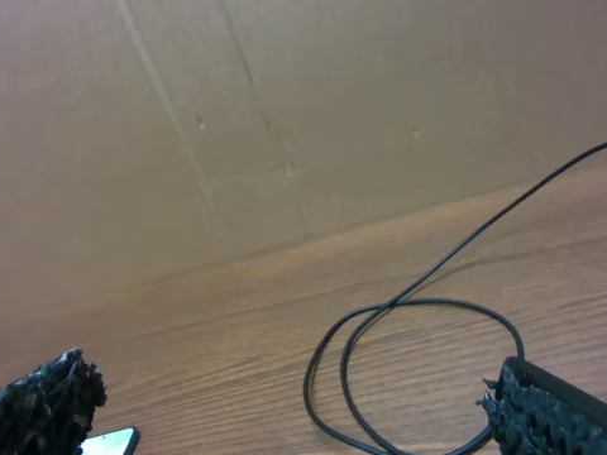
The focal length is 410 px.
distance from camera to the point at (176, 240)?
Roughly 70.4 centimeters

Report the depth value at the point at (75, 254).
Roughly 76.1 centimeters

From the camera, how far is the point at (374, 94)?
Roughly 54.5 centimeters

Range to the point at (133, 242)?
Roughly 72.2 centimeters

